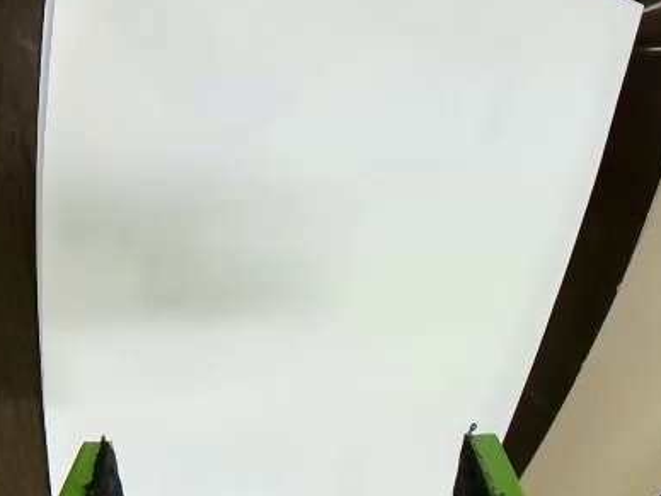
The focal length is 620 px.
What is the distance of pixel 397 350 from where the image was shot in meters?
0.24

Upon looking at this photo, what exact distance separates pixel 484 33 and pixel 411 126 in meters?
0.04

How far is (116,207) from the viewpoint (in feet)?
0.50

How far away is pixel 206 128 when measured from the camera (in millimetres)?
156

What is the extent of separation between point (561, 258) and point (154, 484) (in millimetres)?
199

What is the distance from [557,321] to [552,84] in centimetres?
11.8

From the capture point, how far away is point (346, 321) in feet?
0.71

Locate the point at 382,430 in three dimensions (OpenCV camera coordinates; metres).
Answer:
(0.024, 0.079, 0.260)

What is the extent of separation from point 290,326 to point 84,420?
7.4cm

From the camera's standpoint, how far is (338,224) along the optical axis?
19.5 cm

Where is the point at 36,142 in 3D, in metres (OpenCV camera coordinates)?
(-0.070, -0.026, 0.135)

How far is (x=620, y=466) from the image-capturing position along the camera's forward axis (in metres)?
0.53

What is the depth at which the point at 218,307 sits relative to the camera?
0.606 ft

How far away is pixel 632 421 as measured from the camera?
1.556ft

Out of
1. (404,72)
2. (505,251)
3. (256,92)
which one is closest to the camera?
(256,92)

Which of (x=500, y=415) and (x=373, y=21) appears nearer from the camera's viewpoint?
(x=373, y=21)

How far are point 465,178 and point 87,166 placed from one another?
0.13 m

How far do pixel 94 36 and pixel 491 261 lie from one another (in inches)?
6.87

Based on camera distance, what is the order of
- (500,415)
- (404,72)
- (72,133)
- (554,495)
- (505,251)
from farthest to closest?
(554,495), (500,415), (505,251), (404,72), (72,133)

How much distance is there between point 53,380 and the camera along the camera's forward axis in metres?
0.17

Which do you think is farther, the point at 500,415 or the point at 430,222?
the point at 500,415

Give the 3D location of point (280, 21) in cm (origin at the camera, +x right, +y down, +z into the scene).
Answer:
(-1.2, -5.9, 15.4)

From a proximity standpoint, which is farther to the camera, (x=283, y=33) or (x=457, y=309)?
(x=457, y=309)
